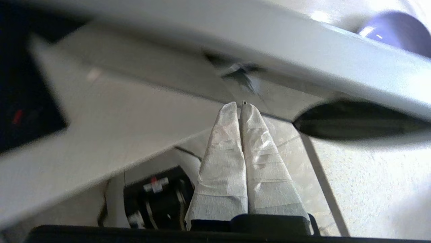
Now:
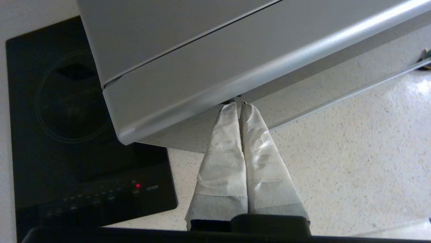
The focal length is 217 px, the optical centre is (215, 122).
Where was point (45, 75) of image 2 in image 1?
out of view
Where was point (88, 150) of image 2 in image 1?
out of view
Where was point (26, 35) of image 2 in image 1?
out of view
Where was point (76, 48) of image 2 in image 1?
out of view
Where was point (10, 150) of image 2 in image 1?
out of view
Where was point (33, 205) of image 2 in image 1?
out of view
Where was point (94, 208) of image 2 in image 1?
out of view
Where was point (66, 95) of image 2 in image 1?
out of view
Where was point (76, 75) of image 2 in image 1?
out of view
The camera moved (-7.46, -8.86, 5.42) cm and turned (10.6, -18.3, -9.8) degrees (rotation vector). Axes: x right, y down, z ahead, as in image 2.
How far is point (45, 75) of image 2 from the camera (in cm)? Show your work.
In image 1: out of view, so can't triangulate
Estimated depth ≈ 47.3 cm
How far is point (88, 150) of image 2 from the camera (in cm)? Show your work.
In image 1: out of view, so can't triangulate
Estimated depth ≈ 41.7 cm
